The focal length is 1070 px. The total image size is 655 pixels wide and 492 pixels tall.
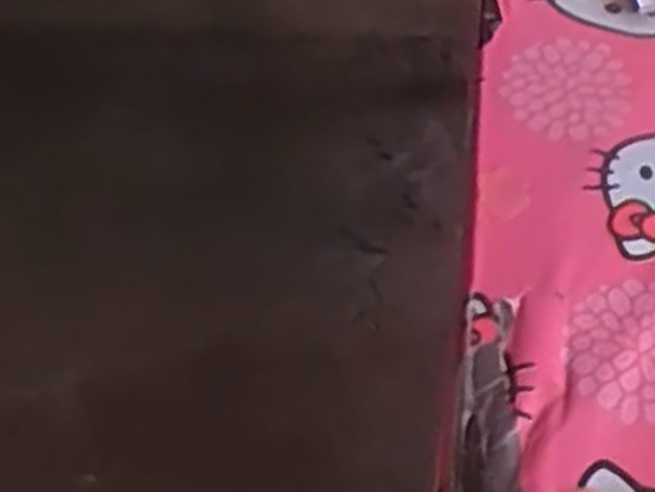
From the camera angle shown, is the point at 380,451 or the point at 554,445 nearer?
the point at 554,445

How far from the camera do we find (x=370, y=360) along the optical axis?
1.417 metres

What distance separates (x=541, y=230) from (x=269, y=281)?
41.07 inches

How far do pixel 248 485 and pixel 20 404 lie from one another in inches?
12.58

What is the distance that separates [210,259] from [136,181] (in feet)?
0.540

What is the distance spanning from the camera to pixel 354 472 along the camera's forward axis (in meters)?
1.352

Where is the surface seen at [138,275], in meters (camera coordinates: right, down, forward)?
(-0.253, 0.043, 1.512)

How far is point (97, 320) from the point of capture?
4.920 ft

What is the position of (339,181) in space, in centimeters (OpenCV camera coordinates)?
(1.9, -9.3, 160.6)

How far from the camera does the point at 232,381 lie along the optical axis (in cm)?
146.0

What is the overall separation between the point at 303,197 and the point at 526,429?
1.216 metres

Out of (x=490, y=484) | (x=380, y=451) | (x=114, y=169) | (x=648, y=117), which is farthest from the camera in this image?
(x=114, y=169)

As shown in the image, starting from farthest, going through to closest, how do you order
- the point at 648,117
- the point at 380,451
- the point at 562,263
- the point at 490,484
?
the point at 380,451, the point at 648,117, the point at 562,263, the point at 490,484

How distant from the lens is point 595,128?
1.610 feet

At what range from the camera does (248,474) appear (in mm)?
1410

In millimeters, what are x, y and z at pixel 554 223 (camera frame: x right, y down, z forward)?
(98, -10, 458)

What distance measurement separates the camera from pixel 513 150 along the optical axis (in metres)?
0.490

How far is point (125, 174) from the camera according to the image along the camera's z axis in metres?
1.575

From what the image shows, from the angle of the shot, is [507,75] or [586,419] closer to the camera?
[586,419]

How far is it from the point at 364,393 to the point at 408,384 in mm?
58

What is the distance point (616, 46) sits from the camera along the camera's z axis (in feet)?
1.736

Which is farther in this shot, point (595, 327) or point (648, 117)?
point (648, 117)

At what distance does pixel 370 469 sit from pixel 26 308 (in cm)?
51.6
